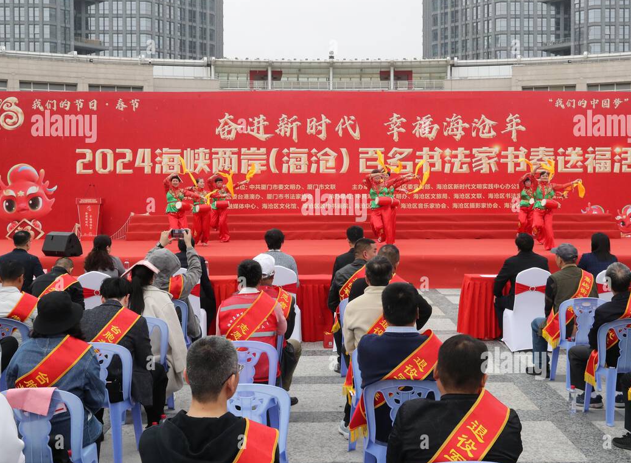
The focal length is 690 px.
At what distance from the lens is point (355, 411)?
2639 mm

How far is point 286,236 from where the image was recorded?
33.2 feet

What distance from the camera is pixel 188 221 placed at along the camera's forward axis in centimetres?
1063

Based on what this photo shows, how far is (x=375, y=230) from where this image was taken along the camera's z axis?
9.00m

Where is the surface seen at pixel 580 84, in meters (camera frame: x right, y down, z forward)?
(9.60, -5.32, 24.77)

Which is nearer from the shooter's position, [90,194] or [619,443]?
[619,443]

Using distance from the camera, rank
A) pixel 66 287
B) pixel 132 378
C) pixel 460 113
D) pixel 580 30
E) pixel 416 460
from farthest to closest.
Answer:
pixel 580 30, pixel 460 113, pixel 66 287, pixel 132 378, pixel 416 460

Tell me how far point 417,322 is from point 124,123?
8663 mm

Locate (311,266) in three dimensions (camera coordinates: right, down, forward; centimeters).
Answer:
(-4, 40, 782)

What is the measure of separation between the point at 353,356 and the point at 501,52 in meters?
59.5

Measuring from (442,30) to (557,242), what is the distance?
185 feet

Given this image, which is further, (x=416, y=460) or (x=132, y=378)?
(x=132, y=378)

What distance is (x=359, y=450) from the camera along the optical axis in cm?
325

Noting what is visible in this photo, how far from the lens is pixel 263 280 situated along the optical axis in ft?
12.3

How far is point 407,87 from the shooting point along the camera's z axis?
97.9 feet

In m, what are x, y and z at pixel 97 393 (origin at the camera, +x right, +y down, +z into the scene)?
(-0.80, 0.59, 2.55)

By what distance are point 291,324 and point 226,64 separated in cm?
2684

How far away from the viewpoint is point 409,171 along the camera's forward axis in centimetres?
1087

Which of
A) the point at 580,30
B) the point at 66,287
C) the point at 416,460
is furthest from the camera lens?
the point at 580,30

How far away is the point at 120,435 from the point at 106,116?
8642mm

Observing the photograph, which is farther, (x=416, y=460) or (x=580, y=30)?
(x=580, y=30)

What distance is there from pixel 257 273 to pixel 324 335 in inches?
89.1

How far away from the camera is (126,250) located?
29.2ft
